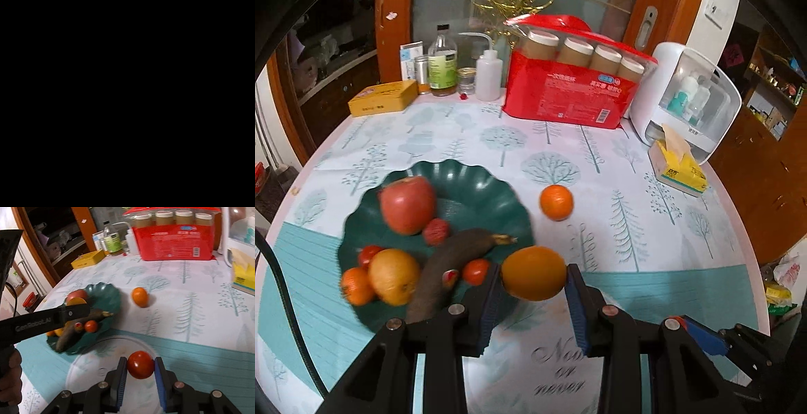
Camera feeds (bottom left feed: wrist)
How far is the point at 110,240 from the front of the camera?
1.850 ft

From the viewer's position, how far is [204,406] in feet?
0.167

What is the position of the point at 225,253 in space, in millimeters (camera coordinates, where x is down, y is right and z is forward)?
(-219, 333, 320)

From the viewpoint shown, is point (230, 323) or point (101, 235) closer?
point (230, 323)

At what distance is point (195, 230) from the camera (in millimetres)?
310

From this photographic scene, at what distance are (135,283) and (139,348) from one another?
21.8cm

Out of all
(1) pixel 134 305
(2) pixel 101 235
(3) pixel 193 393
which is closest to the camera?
(3) pixel 193 393

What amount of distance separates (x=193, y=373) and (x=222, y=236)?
0.475 m

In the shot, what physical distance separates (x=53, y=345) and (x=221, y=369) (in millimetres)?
364

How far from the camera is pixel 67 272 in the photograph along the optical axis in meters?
1.417

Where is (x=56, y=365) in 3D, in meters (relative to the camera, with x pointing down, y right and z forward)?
(0.127, -0.178, 0.255)

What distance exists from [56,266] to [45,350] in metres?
1.287

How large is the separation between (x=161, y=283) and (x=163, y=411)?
1.018 feet

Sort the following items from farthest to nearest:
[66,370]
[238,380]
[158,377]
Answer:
[66,370]
[238,380]
[158,377]

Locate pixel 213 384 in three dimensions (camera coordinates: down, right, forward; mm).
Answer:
(113, 135, 140)

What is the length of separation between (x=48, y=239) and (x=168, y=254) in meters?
1.401

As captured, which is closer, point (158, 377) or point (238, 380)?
point (158, 377)

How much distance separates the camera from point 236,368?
139 millimetres

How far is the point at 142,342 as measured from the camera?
23.6cm

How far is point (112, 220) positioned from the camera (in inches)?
20.51

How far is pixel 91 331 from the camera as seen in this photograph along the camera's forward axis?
0.273 metres

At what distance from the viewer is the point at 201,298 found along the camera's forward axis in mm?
270
